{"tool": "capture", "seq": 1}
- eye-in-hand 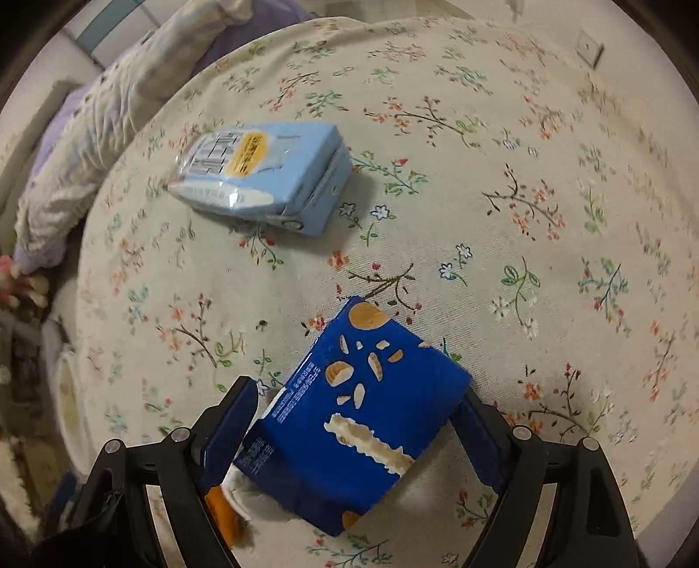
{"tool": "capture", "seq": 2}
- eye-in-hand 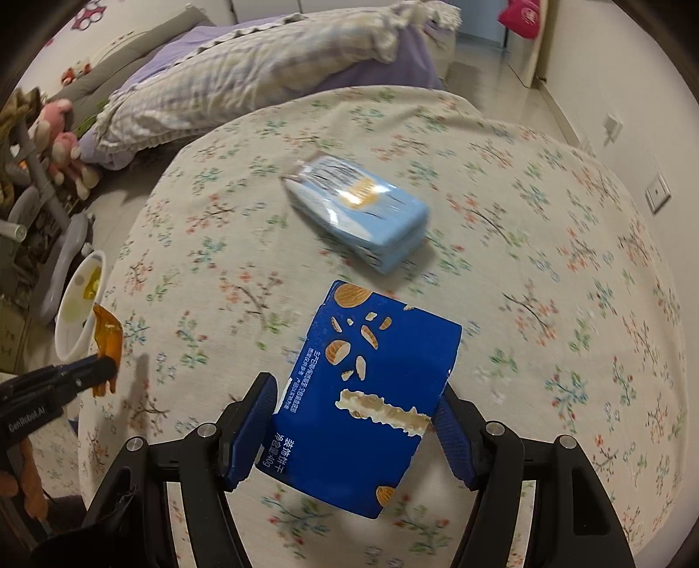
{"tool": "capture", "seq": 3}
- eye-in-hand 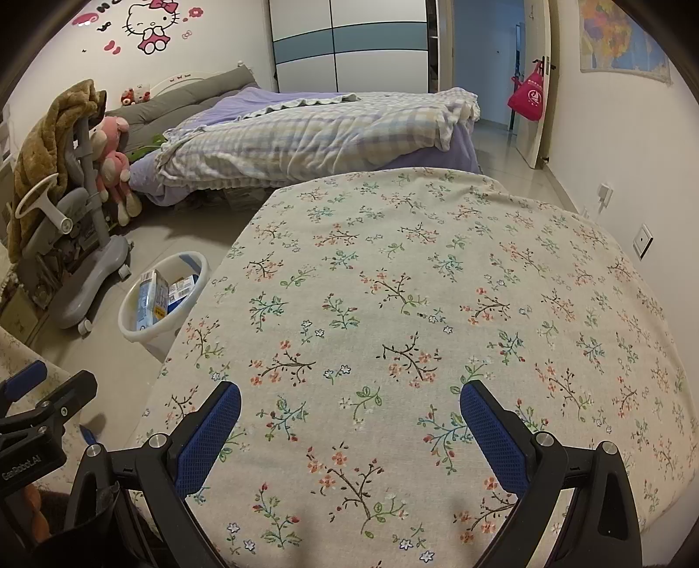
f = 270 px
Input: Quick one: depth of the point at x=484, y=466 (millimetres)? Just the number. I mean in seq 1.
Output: 69
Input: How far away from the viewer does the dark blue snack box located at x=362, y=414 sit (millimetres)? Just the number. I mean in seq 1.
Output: 92
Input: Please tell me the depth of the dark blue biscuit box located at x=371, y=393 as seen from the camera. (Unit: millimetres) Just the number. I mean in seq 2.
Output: 93
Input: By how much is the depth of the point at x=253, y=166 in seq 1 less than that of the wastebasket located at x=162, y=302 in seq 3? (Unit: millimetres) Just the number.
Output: 243
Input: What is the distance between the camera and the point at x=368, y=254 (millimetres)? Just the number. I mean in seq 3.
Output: 326
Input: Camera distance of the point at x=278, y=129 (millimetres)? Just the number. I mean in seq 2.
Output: 282
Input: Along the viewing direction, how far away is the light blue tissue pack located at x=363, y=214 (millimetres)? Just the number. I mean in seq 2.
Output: 170
